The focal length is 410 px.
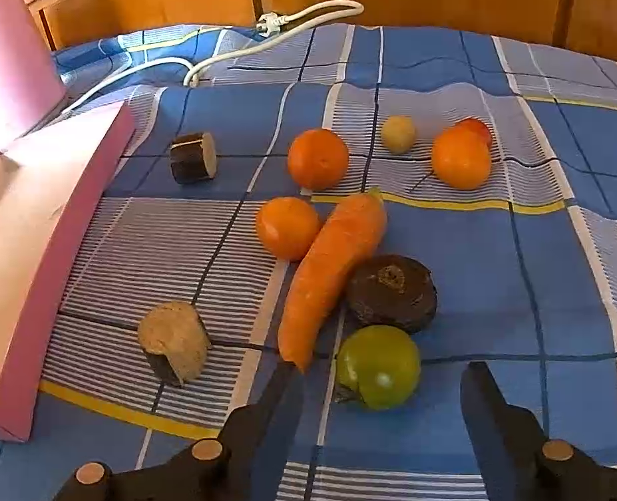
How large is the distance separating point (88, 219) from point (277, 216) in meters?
0.155

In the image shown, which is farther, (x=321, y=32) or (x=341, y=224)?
(x=321, y=32)

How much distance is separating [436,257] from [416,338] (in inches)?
2.09

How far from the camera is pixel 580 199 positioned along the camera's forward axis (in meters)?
0.216

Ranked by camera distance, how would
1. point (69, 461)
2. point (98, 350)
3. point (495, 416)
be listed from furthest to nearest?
1. point (98, 350)
2. point (69, 461)
3. point (495, 416)

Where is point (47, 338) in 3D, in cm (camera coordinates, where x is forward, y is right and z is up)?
(20.0, -15.5, -4.8)

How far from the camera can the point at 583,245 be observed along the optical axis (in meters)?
0.192

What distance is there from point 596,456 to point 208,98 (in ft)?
1.249

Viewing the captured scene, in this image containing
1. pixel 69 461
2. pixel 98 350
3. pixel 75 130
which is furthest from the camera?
pixel 75 130

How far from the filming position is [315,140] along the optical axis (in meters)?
0.245

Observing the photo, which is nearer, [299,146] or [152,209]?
[299,146]

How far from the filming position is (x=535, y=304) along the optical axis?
0.176 meters

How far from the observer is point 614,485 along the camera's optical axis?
0.054 meters

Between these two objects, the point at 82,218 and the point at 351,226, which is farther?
the point at 82,218

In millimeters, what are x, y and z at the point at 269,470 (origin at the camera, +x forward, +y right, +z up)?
(84, -11, -50)

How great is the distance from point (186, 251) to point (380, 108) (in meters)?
0.193

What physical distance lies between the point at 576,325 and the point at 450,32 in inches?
14.93

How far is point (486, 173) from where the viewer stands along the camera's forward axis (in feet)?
0.759

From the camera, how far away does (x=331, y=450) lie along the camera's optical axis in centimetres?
14.8

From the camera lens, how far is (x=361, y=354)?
15.0 centimetres

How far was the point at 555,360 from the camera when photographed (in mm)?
152

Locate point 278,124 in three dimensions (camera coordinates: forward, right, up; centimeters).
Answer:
(31.7, -2.6, 10.0)
